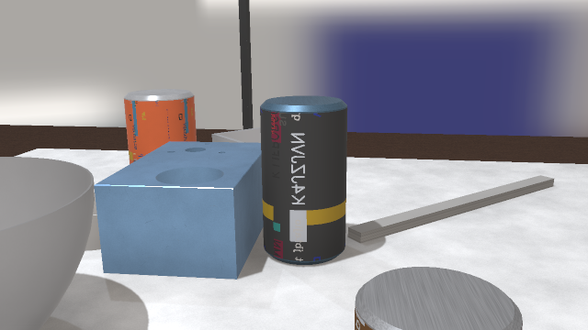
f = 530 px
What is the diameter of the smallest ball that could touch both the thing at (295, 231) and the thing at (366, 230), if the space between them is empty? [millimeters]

about 13 millimetres

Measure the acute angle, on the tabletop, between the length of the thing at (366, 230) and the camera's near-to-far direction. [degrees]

about 56 deg

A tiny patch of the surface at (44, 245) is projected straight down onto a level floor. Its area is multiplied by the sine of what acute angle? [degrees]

about 10 deg

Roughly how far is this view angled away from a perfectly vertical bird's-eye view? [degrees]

about 76 deg

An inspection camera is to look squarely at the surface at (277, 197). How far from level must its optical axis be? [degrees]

about 0 deg

